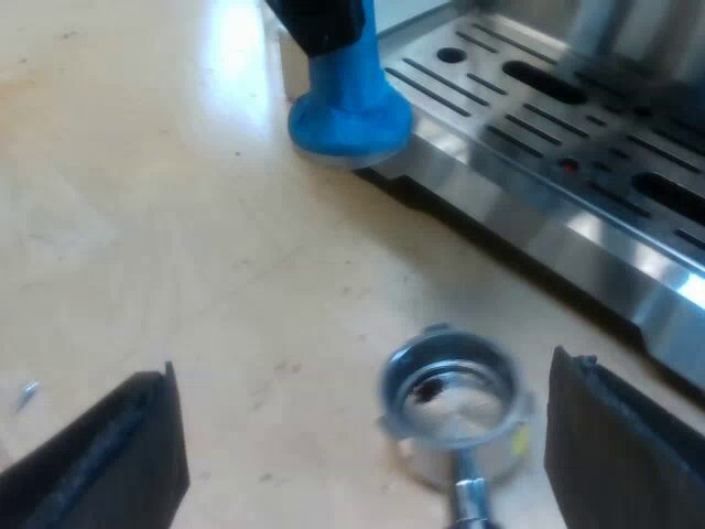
### I'd like the distance from the camera to the counter at 165,222. [cm] A rough figure will do. Answer in JSON.
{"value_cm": 40}

### What distance separates point 646,294 from the camera, in cm? A rough figure will do. Answer in JSON.
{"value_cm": 30}

### How far would I have to move to get from the cropped holder at 448,399 to the counter at 165,222 in a straight line, in cm? A rough figure will do. Answer in JSON.
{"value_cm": 20}

### How far is point 575,160 from where the picture was taken, in cm? A rough figure will do. Answer in JSON.
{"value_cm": 34}

### please estimate depth for the cropped holder at 448,399
[cm] A rough figure will do. Answer in JSON.
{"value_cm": 31}

